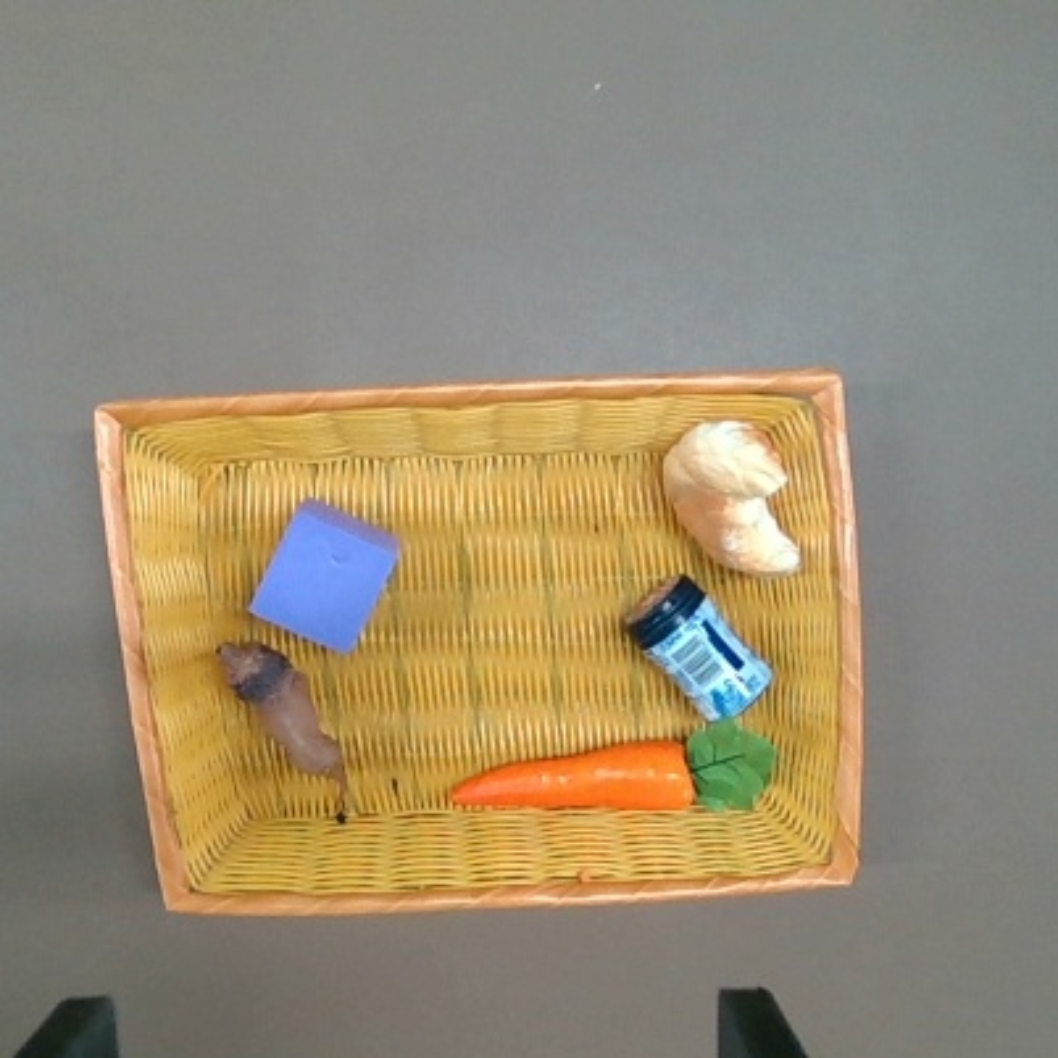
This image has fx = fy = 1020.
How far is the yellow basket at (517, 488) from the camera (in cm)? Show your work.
True size ≈ 39.3 cm
Opposite edges: (125, 664), (858, 627)
Size in the image = √((858 − 125)² + (664 − 627)²) = 734 px
Distance = focal length × true size / size in the image = 1020 × 39.3 / 734 = 54.6 cm
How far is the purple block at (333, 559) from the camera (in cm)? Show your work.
True size ≈ 6.8 cm
Opposite edges: (300, 633), (353, 518)
Size in the image = √((353 − 300)² + (633 − 518)²) = 127 px
Distance = focal length × true size / size in the image = 1020 × 6.8 / 127 = 54.6 cm
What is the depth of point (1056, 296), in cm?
58.3
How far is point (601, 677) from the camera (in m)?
0.612
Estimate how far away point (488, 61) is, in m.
0.565
